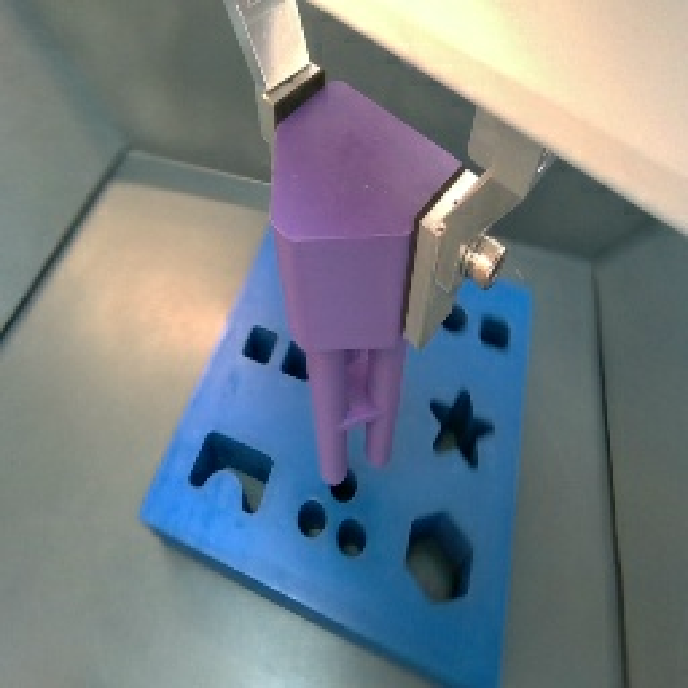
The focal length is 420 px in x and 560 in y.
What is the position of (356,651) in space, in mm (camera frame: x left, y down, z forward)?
(-13, 153, 275)

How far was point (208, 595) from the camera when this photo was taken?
0.289 metres

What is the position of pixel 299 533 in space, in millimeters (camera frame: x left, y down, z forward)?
(23, 88, 259)

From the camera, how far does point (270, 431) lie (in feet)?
0.946

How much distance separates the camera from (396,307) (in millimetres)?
126

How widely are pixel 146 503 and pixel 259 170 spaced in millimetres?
303

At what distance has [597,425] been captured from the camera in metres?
0.345

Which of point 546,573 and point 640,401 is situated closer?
point 546,573

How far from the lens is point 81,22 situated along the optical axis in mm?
418

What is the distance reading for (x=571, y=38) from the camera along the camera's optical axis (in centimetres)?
6.1

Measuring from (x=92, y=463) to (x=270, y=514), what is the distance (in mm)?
165

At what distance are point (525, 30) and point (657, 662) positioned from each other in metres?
0.312

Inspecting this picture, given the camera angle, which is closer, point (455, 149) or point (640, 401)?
point (640, 401)

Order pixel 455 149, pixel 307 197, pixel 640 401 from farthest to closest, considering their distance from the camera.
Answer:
1. pixel 455 149
2. pixel 640 401
3. pixel 307 197

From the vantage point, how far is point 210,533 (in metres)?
0.259

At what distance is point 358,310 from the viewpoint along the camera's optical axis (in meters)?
0.127

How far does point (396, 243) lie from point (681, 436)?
29.3cm

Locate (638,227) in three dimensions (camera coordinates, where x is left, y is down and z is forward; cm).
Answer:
(-27.0, -7.8, 37.2)

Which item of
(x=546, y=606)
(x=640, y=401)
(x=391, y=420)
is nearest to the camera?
(x=391, y=420)

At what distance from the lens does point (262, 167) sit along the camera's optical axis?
467 mm

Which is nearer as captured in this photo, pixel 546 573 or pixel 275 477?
pixel 275 477

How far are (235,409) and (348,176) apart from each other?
20.5cm

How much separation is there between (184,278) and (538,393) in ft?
1.109
